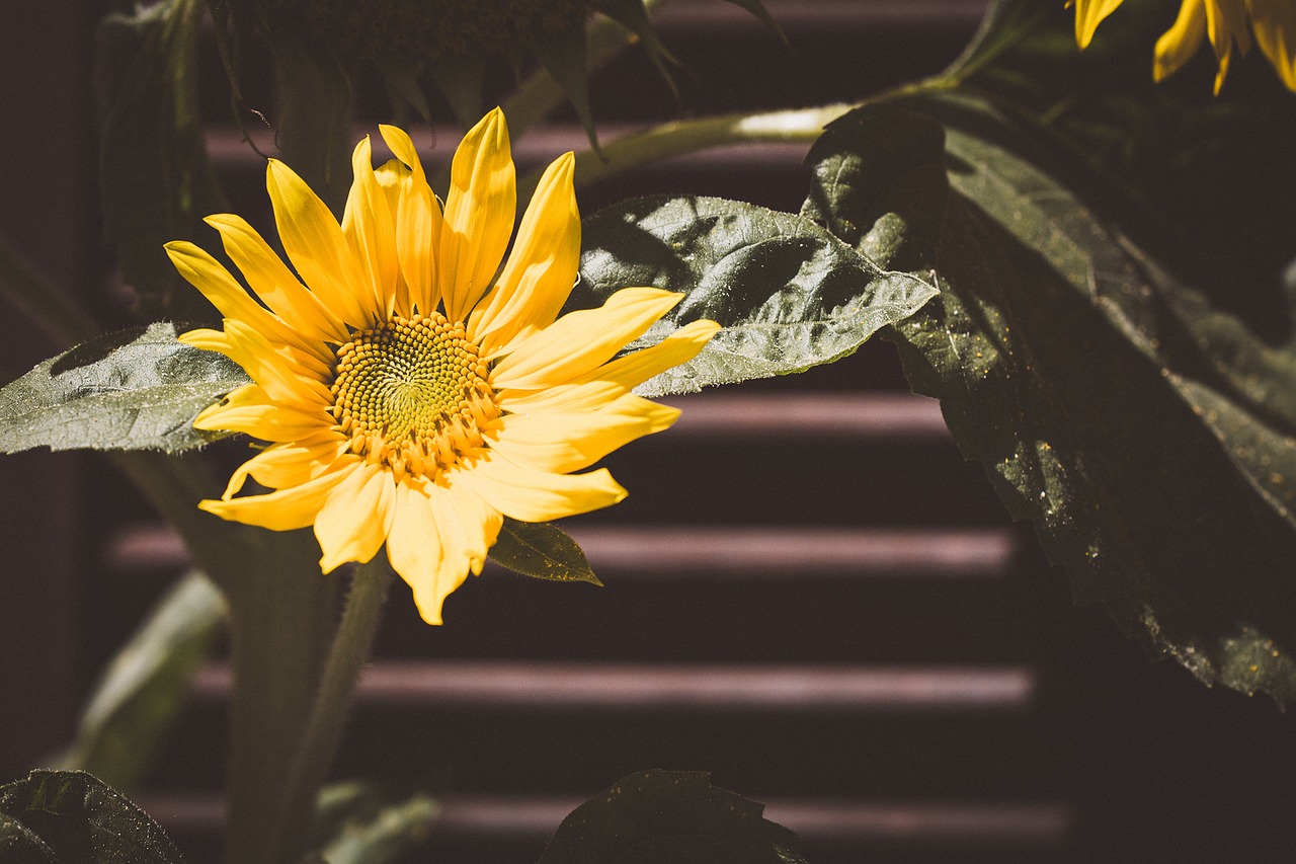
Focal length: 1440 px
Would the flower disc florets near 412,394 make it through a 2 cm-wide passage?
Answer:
No.
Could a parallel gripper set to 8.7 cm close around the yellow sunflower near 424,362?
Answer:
No.
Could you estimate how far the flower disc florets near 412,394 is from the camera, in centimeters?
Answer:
37.8 cm.
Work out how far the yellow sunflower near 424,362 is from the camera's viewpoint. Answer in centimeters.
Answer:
38.6 cm.
